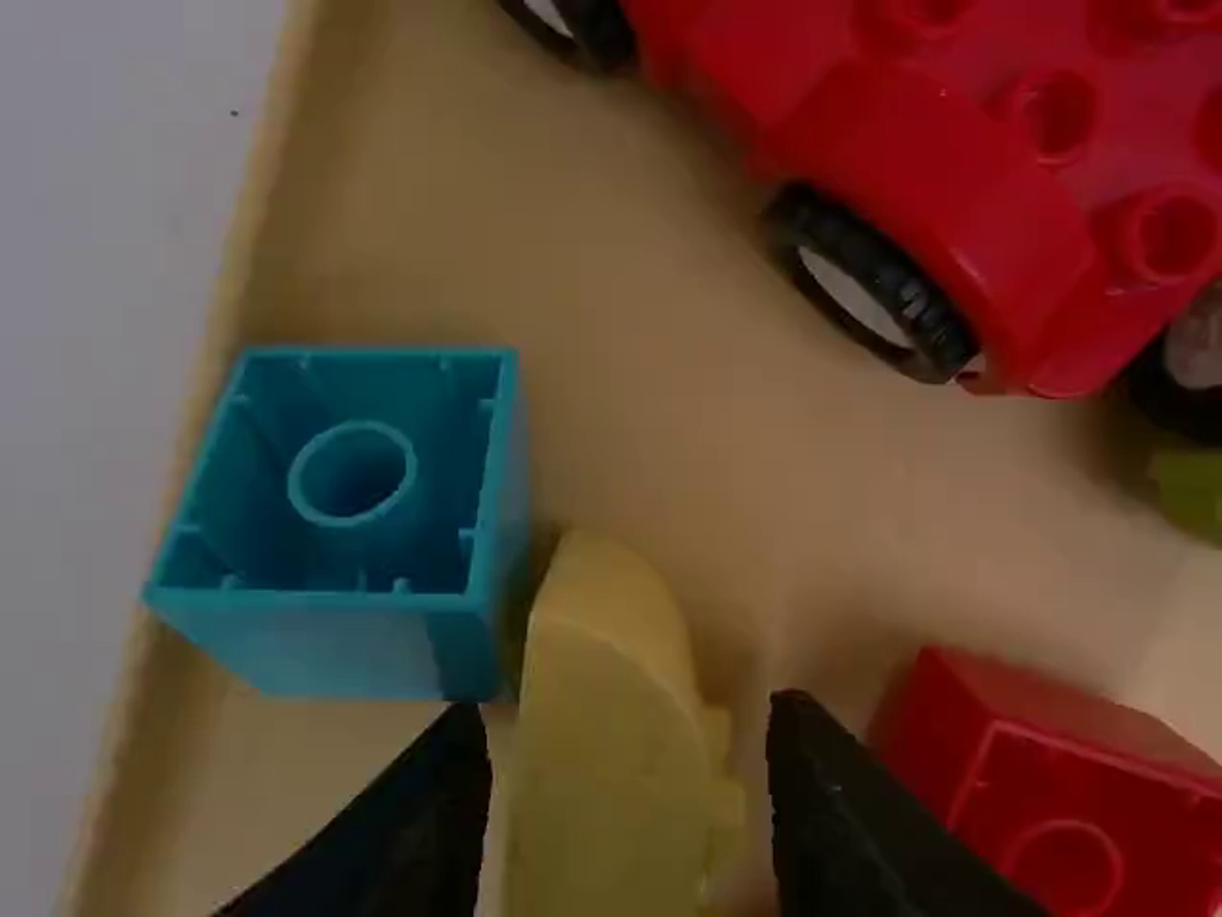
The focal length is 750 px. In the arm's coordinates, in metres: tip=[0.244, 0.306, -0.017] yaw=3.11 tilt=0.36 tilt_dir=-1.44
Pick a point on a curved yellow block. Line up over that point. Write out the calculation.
Curved yellow block: pixel (594, 772)
Where the gripper would land: (631, 736)
Error right in the picture ≈ -0.002 m
Error up in the picture ≈ 0.006 m (measured in the arm's xy plane; from this camera angle, the point appears below the landing spot)
Picture right, in the arm's axes = (cos(yaw), sin(yaw)) = (cos(3.11), sin(3.11)) = (-1.000, 0.032)
Picture up, in the arm's axes = (-sin(yaw), cos(yaw)) = (-0.032, -1.000)
Move = error right * picture right + error up * picture up = -0.002 * (-1.000, 0.032) + 0.006 * (-0.032, -1.000) = (0.002, -0.006) m
Target = tip + move = (0.244, 0.306) + (0.002, -0.006) = (0.246, 0.300) m
Length of the move = sqrt(0.002^2 + (-0.006)^2) = 0.006 m
Lined up before moving (within 0.02 m)? 0.006 < 0.02, so yes
